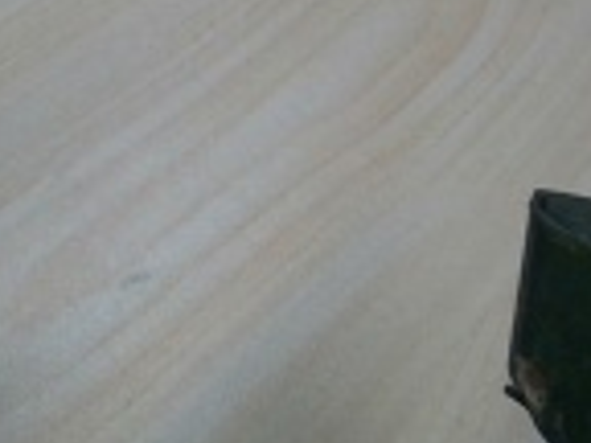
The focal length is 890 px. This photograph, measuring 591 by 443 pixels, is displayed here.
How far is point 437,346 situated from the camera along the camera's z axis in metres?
0.138

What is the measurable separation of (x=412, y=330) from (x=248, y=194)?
32 mm

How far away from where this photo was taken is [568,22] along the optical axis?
0.598 ft

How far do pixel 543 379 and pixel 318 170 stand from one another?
60 mm

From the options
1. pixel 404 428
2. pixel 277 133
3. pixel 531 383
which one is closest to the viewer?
pixel 531 383

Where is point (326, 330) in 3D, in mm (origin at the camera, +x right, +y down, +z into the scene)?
(4, 16, 135)

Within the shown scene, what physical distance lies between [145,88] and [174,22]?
1.7cm

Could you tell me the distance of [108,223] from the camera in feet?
0.442

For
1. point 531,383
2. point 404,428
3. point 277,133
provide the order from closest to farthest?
point 531,383 → point 404,428 → point 277,133

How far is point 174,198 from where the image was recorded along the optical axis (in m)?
0.140

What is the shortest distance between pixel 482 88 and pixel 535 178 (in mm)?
20

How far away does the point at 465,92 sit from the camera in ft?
0.545

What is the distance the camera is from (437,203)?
152mm

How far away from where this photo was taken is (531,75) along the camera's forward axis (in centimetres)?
17.2

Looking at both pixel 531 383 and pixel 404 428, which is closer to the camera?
pixel 531 383

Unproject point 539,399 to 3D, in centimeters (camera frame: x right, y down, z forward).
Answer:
(2.5, 1.9, 10.1)

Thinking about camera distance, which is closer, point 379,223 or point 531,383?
point 531,383

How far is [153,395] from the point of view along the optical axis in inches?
4.83

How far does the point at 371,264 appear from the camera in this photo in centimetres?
14.3

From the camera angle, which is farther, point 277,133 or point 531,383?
point 277,133

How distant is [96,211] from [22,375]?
0.029 meters

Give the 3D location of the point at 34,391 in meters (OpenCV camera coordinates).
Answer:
(-0.035, 0.023, 0.118)

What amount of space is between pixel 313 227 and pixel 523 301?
46 mm
